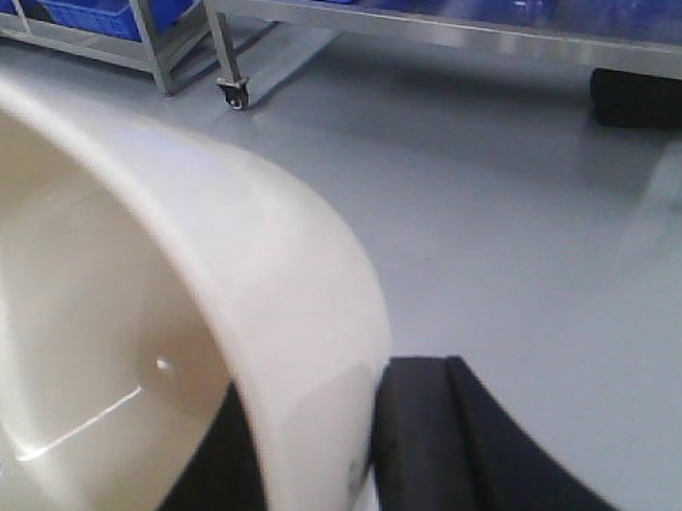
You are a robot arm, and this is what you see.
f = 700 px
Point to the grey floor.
(x=533, y=257)
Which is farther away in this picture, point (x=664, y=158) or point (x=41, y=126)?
Point (x=664, y=158).
